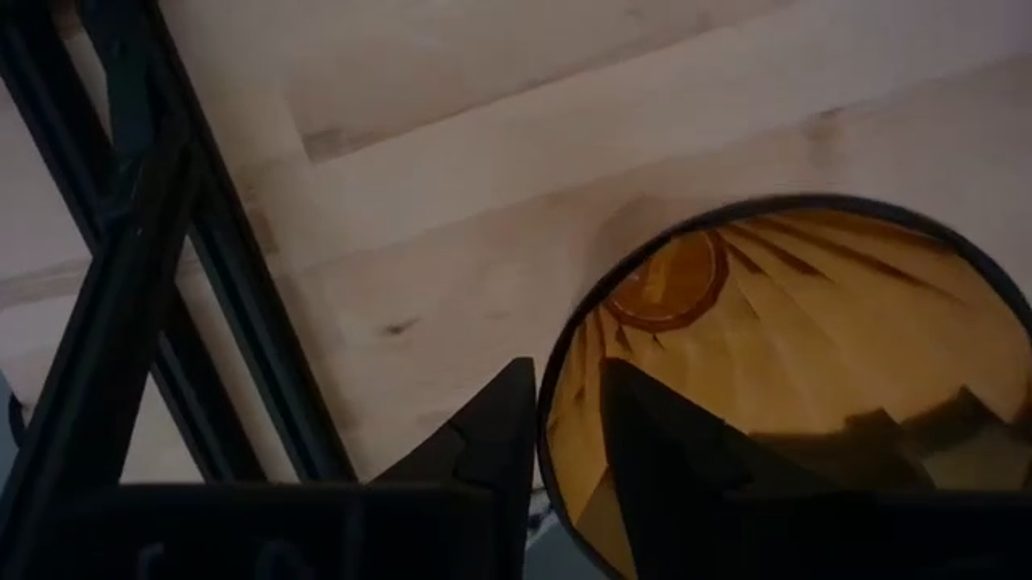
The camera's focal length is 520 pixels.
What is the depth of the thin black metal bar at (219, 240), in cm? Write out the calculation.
Actual size ≈ 2.7 cm
Endpoints: (197, 251), (249, 226)
Apparent size = √((249 − 197)² + (251 − 226)²) = 58 px
Distance = focal length × actual size ÷ apparent size = 520 × 2.7 ÷ 58 = 24.2 cm
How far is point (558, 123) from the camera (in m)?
0.24
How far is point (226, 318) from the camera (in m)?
0.27
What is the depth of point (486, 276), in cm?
26.2
